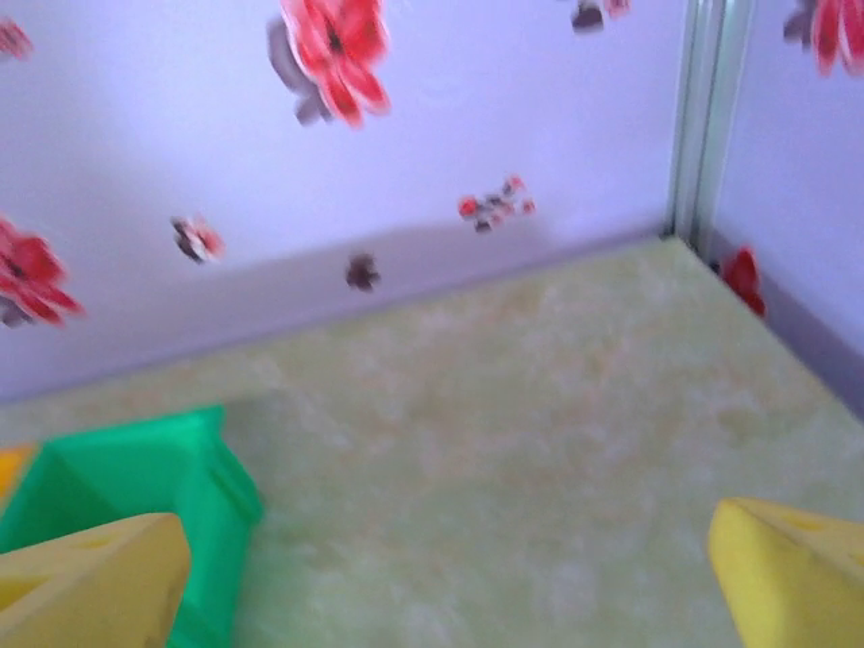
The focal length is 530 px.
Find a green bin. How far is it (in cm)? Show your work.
Position in the image: (169, 465)
Opposite edges: (47, 443), (245, 554)
Apparent size = √((245 − 47)² + (554 − 443)²) = 227 px
Physical size ≈ 14.0 cm
Depth = focal length × physical size / apparent size = 530 × 14.0 / 227 = 32.7 cm
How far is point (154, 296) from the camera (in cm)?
48.2
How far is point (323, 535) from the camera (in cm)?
32.9
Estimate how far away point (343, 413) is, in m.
0.402
